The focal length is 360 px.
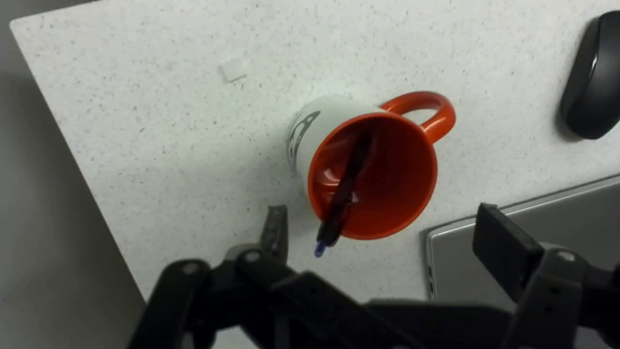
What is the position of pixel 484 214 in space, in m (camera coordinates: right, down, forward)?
(0.074, 0.016, 0.152)

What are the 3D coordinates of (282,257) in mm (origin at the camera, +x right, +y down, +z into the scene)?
(-11, 30, 133)

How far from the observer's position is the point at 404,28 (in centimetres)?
28.8

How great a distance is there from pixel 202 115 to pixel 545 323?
254 millimetres

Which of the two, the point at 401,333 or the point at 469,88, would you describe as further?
the point at 469,88

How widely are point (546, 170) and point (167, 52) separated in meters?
0.366

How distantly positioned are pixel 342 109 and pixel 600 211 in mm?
329

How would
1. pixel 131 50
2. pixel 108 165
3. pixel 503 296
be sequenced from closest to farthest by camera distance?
1. pixel 131 50
2. pixel 108 165
3. pixel 503 296

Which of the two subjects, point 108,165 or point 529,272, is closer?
point 529,272

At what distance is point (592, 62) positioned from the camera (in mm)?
308

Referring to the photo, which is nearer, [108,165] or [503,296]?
[108,165]

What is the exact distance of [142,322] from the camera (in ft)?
0.287

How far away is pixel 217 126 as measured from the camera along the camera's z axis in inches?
11.12

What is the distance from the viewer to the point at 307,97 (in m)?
0.289

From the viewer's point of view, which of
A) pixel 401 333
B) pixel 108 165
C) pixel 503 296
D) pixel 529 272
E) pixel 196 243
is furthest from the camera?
pixel 503 296

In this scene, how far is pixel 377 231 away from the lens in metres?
0.225

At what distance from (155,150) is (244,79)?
89 millimetres

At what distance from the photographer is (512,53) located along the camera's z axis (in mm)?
313

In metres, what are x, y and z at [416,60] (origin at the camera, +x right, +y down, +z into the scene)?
(0.088, -0.097, 0.298)

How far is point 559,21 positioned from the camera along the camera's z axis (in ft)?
1.024

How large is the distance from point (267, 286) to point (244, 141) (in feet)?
0.671

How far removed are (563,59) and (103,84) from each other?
1.274 ft

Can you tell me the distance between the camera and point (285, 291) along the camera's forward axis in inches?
3.61
